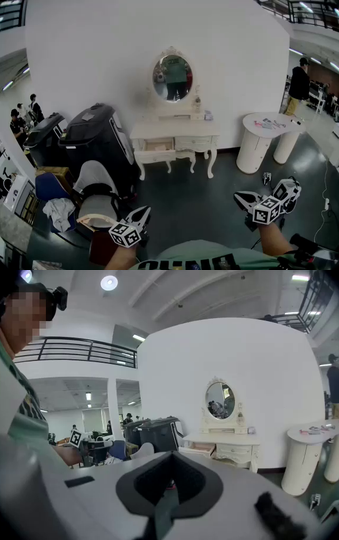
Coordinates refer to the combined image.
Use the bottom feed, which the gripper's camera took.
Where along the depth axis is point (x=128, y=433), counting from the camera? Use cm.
179.6 cm
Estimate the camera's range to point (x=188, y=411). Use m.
1.678 m
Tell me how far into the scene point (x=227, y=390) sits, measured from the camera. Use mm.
1183 mm
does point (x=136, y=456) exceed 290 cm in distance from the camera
no
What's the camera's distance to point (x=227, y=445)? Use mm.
843 mm
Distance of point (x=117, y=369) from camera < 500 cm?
yes
